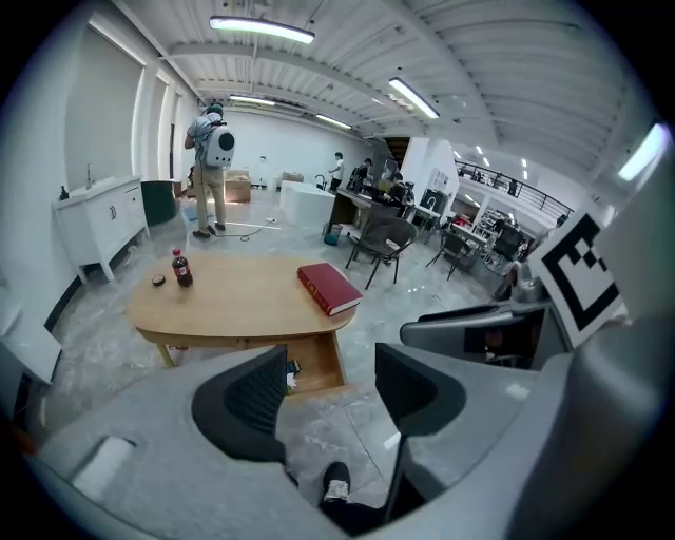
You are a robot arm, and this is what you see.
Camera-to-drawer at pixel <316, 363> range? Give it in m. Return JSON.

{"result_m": 0.56}

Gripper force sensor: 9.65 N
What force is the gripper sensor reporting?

The gripper force sensor reports 9.65 N.

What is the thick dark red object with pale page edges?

A hardcover book.

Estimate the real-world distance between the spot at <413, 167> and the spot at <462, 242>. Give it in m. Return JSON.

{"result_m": 3.22}

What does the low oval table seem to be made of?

It seems to be made of light-coloured wood.

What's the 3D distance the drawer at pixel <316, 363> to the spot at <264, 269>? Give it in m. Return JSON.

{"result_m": 0.49}

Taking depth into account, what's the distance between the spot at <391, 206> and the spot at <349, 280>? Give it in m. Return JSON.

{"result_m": 1.02}

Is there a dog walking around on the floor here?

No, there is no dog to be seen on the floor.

